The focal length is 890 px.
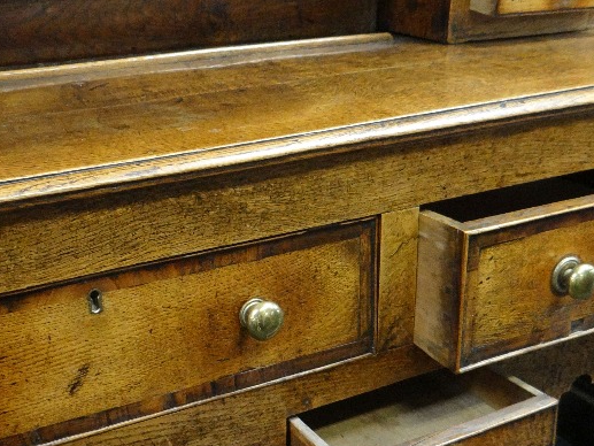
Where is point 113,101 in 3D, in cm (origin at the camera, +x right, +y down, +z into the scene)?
(-18, -12, 85)

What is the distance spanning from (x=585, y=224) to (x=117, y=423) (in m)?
0.46

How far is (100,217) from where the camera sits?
64 centimetres

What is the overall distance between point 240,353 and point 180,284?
0.29 ft

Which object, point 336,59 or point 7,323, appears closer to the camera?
point 7,323

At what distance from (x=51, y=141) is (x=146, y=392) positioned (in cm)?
22

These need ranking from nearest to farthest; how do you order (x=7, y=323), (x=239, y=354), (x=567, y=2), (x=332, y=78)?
(x=7, y=323), (x=239, y=354), (x=332, y=78), (x=567, y=2)

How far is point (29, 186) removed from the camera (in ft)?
1.99

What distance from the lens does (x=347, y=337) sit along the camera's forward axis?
2.63 ft

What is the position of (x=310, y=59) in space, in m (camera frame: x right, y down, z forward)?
(0.02, -0.20, 1.08)

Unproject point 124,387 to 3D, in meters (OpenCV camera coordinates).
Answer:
(-0.14, 0.13, 0.69)

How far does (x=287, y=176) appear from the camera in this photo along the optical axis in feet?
2.36

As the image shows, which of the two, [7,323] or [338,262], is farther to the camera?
[338,262]

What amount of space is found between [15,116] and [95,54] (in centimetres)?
29

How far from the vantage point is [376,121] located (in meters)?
0.76

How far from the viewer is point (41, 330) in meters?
0.65

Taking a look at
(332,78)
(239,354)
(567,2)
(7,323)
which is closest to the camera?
(7,323)

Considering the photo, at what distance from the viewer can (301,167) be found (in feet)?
2.37

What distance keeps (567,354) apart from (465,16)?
1.45 ft

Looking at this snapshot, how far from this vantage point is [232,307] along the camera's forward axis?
28.6 inches

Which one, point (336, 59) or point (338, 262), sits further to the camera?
point (336, 59)

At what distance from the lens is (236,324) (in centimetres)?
73

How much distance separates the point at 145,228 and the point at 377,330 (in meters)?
0.26
